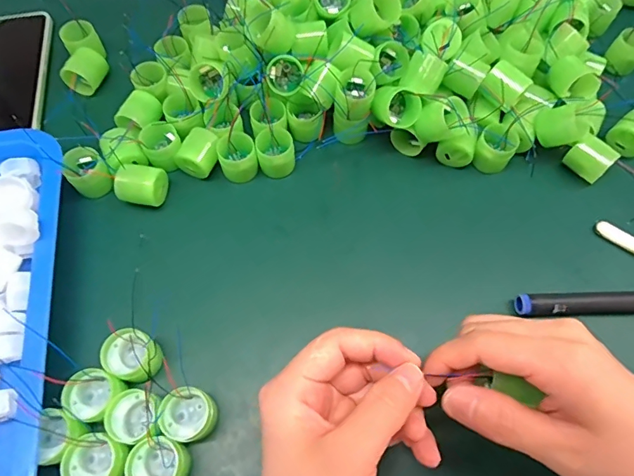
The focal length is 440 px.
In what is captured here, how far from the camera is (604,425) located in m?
0.18

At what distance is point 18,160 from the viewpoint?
33.4 centimetres

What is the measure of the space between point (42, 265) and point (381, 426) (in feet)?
0.80

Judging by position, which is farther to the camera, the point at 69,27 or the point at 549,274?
the point at 69,27

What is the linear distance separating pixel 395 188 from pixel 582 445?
0.22m

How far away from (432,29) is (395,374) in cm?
25.8

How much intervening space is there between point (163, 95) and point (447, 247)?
0.879 feet

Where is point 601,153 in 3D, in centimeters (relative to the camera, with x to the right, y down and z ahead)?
(22.1, -6.5, 34.1)

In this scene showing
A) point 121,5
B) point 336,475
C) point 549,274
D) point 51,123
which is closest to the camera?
point 336,475

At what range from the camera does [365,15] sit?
339 mm

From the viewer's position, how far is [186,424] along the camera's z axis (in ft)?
0.87

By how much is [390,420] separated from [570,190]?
0.27 m

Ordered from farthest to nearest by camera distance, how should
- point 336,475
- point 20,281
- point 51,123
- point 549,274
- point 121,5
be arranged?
point 121,5 → point 51,123 → point 549,274 → point 20,281 → point 336,475

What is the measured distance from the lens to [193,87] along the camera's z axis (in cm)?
34.6

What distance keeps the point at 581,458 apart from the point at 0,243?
356mm

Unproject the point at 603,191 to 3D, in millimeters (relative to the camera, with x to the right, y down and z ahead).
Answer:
(227, -37, 348)

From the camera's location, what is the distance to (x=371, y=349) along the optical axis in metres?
0.21

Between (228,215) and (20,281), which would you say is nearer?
(20,281)

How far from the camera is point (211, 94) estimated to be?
356 mm

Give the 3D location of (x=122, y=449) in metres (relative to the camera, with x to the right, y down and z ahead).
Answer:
(-0.112, 0.122, 0.254)

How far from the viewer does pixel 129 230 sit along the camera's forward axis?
0.33m

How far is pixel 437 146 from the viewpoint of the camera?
353mm
